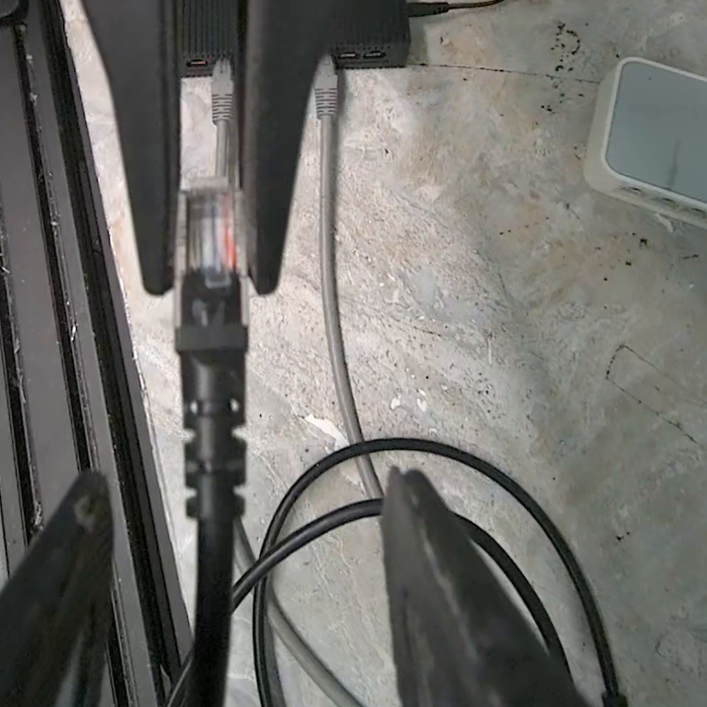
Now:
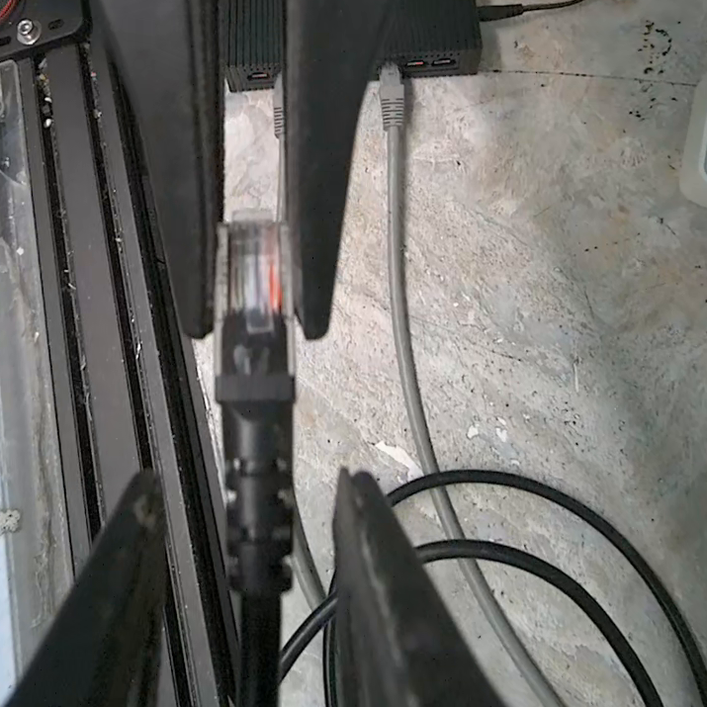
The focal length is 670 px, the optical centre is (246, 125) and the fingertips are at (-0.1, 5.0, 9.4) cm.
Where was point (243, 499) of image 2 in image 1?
[201, 436]
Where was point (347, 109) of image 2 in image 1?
[301, 85]
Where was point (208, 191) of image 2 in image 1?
[172, 157]
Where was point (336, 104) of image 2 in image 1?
[292, 80]
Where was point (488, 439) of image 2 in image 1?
[409, 409]
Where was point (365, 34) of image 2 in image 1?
[318, 18]
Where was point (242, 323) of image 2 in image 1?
[201, 279]
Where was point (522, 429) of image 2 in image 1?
[440, 399]
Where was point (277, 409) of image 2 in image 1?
[232, 356]
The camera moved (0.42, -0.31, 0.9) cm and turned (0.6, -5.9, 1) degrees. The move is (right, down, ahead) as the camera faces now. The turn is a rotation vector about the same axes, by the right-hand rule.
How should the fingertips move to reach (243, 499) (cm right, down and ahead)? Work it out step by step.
Same point in image 1: (201, 436)
Lens distortion: small
Corrected for the turn = (201, 436) rotated by (-0.6, 5.9, -1) degrees = (276, 444)
Parallax in y = 444 − 499 = -55 px
Pixels from centre = 444 − 125 = 319 px
Depth = (focal length × move down − pixels from centre × move ahead) / parallax = (670 × (-0.31) − 319 × 0.9) / (-55) = (-207.7 − 287.1) / (-55) = -494.8 / (-55) = 9.0 cm
Right of the camera ≈ 0.0 cm
Down from the camera ≈ 4.7 cm
From the fingertips = (right, down, depth) − fingertips = (0.0, 4.7, 9.0) − (-0.1, 5.0, 9.4) = (0.1, -0.3, -0.4) cm
Between the fingers? yes
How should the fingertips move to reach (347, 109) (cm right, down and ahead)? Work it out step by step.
Same point in image 1: (301, 85)
Lens distortion: small, but non-square pixels can throw off triangulation
Depth by eye ≈ 8.5 cm
Right of the camera = (x − centre x) × depth / focal length = (347 − 246) × 8.5 / 670 = 1.3 cm
Down from the camera = (y − centre y) × depth / focal length = (109 − 125) × 8.5 / 670 = -0.2 cm
From the fingertips = (right, down, depth) − fingertips = (1.3, -0.2, 8.5) − (-0.1, 5.0, 9.4) = (1.4, -5.2, -0.9) cm
Between the fingers? no
